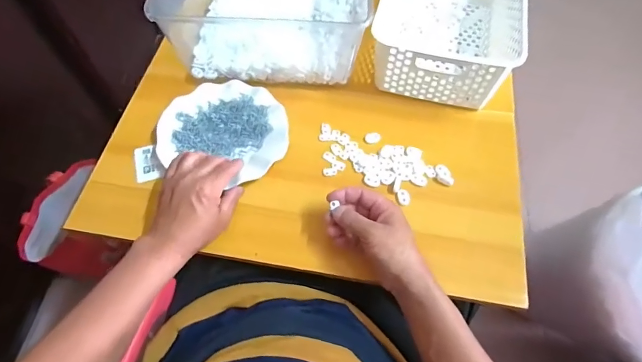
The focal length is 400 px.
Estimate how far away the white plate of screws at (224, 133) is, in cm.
58.5
